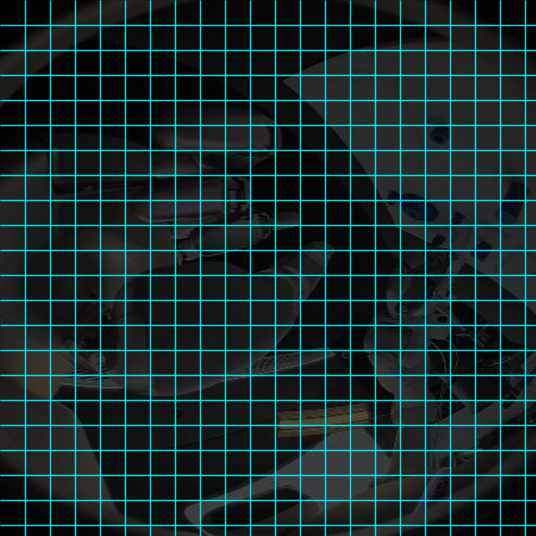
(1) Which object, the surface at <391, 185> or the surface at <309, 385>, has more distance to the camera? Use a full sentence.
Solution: Between the surface at <309, 385> and the surface at <391, 185>, the one that lies farther from the camera is the surface at <309, 385>.
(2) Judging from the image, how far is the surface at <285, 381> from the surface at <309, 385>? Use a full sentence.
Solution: The Euclidean distance from the surface at <285, 381> to the surface at <309, 385> measures 31.6 cm.
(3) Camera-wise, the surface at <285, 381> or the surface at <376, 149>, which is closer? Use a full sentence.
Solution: Of the surface at <285, 381> and the surface at <376, 149>, nearest the camera position is the surface at <376, 149>.
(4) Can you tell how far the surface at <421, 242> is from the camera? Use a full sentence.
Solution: The distance between the lens and the surface at <421, 242> is 35.9 cm.
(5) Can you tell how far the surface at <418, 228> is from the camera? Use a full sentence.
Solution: The distance from the camera to the surface at <418, 228> comes out to 29.3 cm.
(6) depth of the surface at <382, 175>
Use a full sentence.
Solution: Along the camera's viewing axis, the surface at <382, 175> is 21.4 cm out.
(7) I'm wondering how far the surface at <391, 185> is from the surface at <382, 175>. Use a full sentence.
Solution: The direct distance between the surface at <382, 175> and the surface at <391, 185> works out to 2.2 cm.
